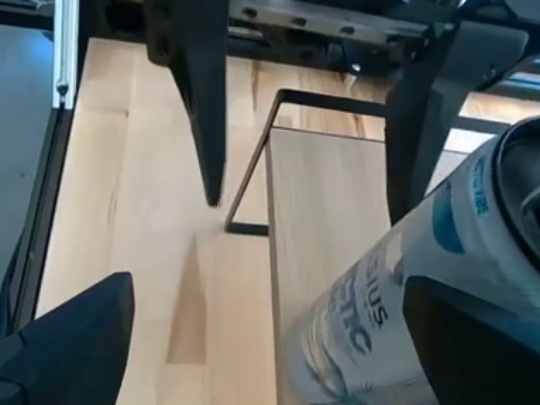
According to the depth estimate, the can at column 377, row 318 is 14.6 centimeters from the camera.
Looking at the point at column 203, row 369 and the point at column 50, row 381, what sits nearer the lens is the point at column 50, row 381.
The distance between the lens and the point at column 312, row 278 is 25.4 centimeters.
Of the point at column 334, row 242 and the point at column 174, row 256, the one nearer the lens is the point at column 334, row 242.
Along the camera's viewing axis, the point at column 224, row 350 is 36.6 centimeters out.
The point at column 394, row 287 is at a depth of 13.6 centimeters.
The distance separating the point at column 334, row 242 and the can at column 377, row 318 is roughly 12.4 centimeters.
